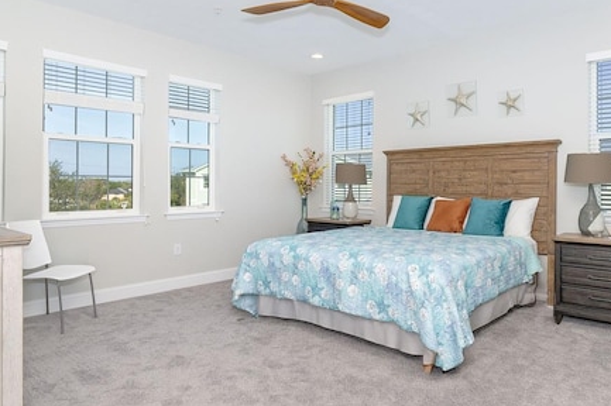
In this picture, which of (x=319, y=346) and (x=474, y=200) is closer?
(x=319, y=346)

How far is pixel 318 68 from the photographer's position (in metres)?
6.00

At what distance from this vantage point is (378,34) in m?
4.61

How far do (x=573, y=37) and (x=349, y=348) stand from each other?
3.41m

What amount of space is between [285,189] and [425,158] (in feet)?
6.74

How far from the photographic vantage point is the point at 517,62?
4231 millimetres

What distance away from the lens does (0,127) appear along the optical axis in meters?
4.06

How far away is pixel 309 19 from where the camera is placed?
427 centimetres

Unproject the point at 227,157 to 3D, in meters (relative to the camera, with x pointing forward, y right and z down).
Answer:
(5.56, -0.91, -0.56)

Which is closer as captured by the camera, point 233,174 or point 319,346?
point 319,346

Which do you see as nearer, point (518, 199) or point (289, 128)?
point (518, 199)

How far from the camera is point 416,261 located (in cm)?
287

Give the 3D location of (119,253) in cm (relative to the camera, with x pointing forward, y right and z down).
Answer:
(475, -182, 49)

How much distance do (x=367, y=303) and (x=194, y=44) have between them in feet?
12.0

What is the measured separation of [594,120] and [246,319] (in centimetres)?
353

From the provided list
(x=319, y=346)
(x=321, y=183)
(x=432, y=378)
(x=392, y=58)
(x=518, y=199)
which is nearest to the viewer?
(x=432, y=378)

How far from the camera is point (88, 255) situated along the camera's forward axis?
4559 mm

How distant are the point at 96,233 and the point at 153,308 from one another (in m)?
0.93

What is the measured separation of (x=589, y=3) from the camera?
358 cm

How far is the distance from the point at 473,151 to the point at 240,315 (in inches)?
111

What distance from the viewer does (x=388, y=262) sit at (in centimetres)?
298

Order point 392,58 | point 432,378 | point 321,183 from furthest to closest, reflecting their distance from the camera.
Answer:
point 321,183 > point 392,58 > point 432,378

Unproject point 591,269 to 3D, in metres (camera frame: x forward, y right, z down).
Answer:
(3.29, 2.24, 0.53)
